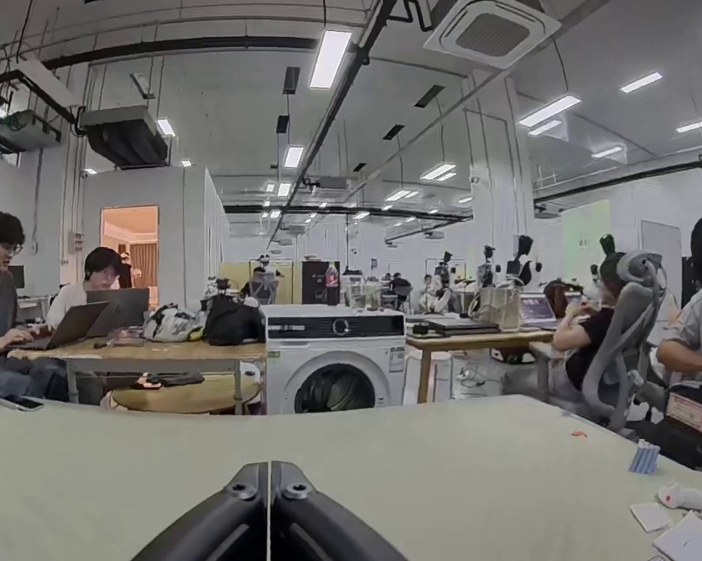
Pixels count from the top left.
What distance is the point at (39, 543) from the camera at? Tell me briefly.
It's about 282 mm away.

What distance is the point at (484, 542) from the camera at? Tell me briefly.
It's about 458 mm away.

What distance is the point at (72, 458) from the camera at? Tell me briefly.
It's about 559 mm away.

What distance is the point at (3, 279) from the camera at? Tell me briefly.
It's about 1097 mm away.

